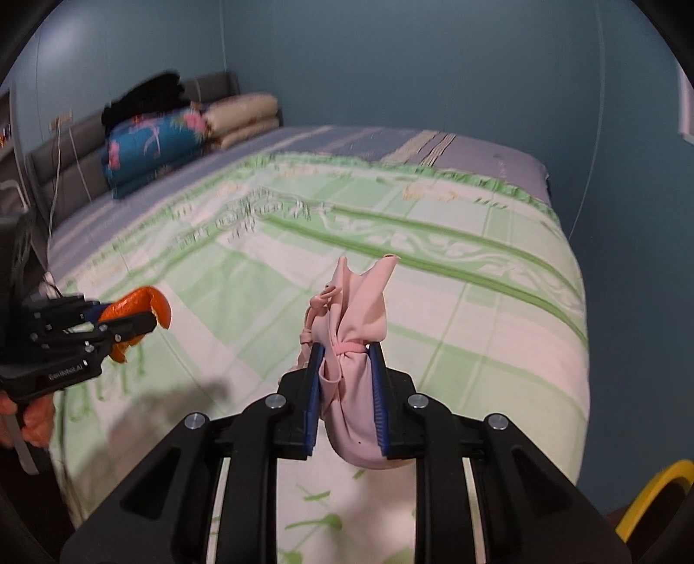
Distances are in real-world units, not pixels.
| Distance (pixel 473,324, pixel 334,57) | 176.4 cm |
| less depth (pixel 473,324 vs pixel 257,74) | pixel 473,324 |
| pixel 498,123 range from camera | 103.4 cm |
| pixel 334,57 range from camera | 122.8 cm |
